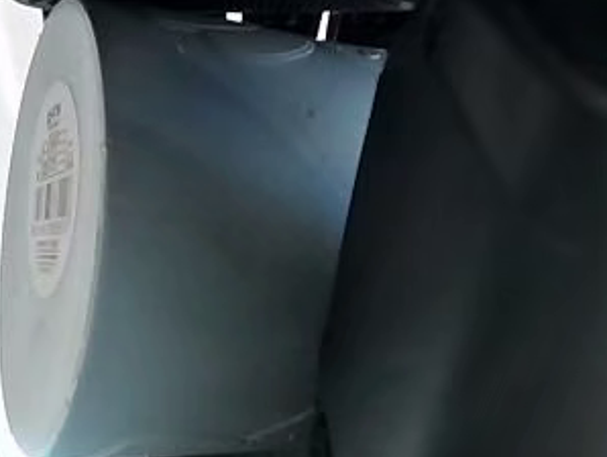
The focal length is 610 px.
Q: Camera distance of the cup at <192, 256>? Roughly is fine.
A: 7 cm from the camera.
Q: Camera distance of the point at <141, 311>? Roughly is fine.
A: 6 cm from the camera.
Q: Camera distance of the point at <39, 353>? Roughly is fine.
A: 7 cm from the camera.
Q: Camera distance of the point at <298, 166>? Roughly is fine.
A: 7 cm from the camera.
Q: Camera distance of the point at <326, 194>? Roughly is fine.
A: 7 cm from the camera.
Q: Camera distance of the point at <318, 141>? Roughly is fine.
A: 7 cm from the camera.
